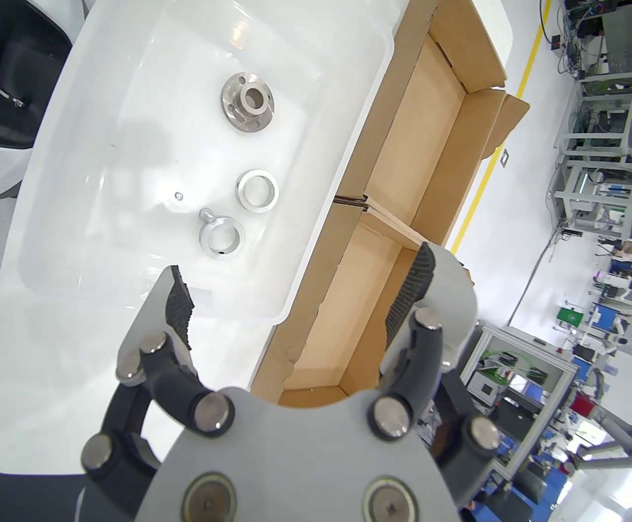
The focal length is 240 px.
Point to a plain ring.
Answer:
(257, 191)

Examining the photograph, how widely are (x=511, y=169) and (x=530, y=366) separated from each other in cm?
179.3

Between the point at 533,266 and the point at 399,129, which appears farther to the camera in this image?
the point at 533,266

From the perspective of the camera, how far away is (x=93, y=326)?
0.778 feet

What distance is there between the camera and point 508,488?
169.8 cm

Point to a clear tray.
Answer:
(316,89)

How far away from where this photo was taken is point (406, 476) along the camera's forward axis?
47 mm

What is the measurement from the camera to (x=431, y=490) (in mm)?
44

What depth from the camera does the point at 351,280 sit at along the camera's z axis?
1.330ft

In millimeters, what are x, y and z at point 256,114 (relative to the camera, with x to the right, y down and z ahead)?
(-51, -138, 236)

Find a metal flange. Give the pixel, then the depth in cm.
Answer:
[248,101], 23.4 cm

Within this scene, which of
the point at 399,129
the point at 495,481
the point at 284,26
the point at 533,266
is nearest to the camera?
the point at 284,26

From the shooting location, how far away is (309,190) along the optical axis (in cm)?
32.0

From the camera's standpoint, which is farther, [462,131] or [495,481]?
[495,481]

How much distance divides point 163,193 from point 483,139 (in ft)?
1.64

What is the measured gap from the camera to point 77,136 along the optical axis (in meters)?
0.19

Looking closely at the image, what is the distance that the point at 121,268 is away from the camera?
23.6 cm

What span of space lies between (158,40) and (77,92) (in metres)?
0.08

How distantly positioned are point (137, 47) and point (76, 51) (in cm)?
4.7

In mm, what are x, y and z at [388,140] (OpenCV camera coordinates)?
(124, -169, 356)
